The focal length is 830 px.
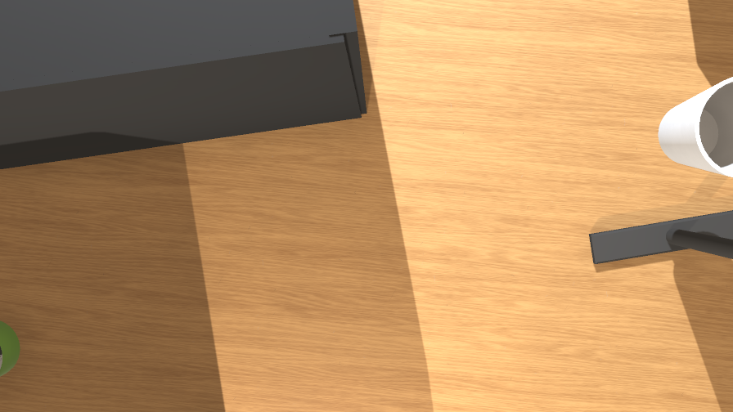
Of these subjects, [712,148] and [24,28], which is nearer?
[24,28]

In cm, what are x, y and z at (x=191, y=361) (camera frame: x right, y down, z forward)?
(-17.7, 15.8, 84.2)

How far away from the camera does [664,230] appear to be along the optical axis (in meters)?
0.82

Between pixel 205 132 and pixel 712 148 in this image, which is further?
pixel 205 132

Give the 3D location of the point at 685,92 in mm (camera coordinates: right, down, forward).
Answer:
(318, -113, 827)

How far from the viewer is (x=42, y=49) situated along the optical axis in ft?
1.13

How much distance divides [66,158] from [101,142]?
5.85 inches

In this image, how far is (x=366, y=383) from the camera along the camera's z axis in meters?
0.84

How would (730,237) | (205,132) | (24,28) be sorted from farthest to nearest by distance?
1. (730,237)
2. (205,132)
3. (24,28)

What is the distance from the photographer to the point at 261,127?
0.77 metres

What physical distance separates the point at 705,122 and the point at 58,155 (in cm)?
56.8

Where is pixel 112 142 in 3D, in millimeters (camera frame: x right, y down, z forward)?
(-213, -53, 697)

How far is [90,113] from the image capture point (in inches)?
18.31

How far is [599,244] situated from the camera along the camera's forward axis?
0.82 metres

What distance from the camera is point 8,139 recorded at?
0.55m

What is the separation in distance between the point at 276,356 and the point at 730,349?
458 mm

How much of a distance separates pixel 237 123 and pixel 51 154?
17.6cm

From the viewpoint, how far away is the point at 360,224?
2.739 feet

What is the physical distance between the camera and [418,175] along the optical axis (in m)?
0.83

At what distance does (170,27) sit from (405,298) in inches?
21.13

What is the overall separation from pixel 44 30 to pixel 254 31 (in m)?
0.09

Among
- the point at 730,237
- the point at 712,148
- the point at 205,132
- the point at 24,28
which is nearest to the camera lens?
the point at 24,28

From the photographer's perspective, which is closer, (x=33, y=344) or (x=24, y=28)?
(x=24, y=28)
